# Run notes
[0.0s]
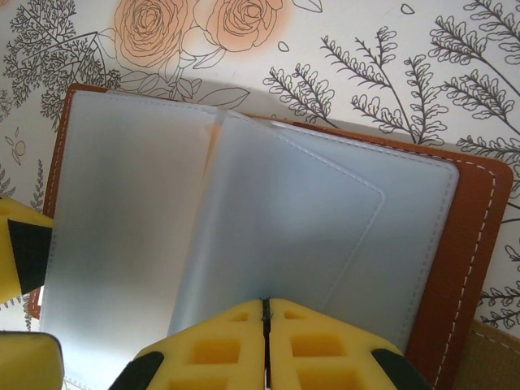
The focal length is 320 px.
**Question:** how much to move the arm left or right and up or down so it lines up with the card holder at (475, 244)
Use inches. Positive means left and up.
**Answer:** -2.0, +1.1

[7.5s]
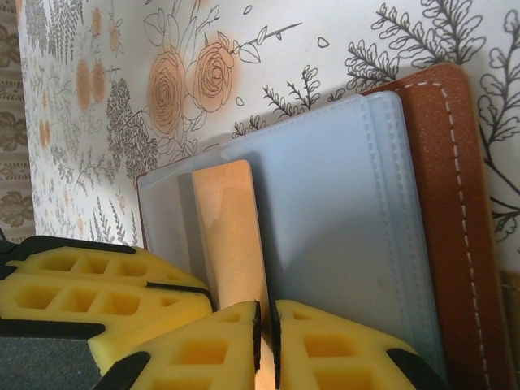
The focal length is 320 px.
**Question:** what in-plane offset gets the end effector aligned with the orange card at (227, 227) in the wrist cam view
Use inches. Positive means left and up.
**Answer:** +0.5, +0.7

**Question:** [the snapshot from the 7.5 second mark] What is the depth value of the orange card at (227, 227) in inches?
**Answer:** 4.0

